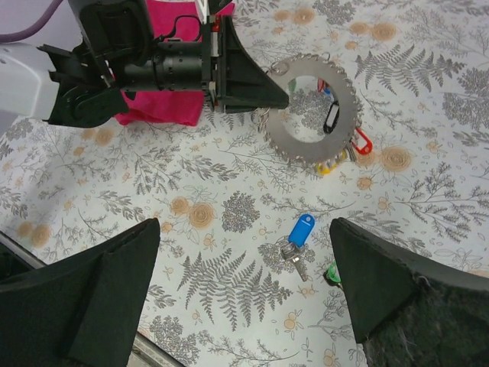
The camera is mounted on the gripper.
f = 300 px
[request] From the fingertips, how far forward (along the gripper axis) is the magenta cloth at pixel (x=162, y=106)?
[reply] 14.0 inches
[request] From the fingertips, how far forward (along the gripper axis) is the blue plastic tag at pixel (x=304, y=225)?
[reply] 5.3 inches
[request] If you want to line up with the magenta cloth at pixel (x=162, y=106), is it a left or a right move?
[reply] Left
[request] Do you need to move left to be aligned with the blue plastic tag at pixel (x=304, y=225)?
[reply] Nope
